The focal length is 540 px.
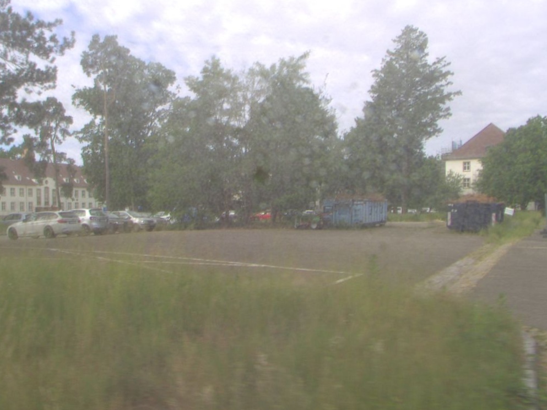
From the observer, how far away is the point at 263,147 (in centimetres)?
3003

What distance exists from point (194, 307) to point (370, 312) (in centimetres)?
182

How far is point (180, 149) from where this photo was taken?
1384 inches

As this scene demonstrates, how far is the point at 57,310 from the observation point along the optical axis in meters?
5.72

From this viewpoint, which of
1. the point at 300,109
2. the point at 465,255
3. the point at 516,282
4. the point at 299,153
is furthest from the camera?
the point at 300,109

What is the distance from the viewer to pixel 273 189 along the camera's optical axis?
32808mm

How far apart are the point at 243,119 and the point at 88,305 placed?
32.9m

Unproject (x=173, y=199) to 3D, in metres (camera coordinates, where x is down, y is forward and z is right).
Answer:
(-0.33, 34.10, -6.43)

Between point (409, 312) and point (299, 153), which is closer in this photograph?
point (409, 312)

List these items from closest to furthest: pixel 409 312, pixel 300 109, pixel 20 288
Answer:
pixel 20 288 → pixel 409 312 → pixel 300 109

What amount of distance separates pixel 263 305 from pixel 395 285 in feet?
6.25

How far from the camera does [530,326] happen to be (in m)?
7.32

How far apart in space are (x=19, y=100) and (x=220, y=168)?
621 inches

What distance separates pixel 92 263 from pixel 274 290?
6.07 feet

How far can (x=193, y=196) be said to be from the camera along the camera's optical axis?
31.7 metres

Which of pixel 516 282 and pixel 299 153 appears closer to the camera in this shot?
pixel 516 282

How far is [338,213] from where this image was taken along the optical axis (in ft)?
109

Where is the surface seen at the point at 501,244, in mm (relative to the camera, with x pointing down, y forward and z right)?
(1556, 23002, 9115)

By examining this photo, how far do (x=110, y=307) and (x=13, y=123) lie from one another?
1788 centimetres

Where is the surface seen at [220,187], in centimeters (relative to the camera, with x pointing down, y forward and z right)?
(-107, 3446, -347)

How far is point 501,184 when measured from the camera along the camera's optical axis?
76898 mm

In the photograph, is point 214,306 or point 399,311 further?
point 399,311

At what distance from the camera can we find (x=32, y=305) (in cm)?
507
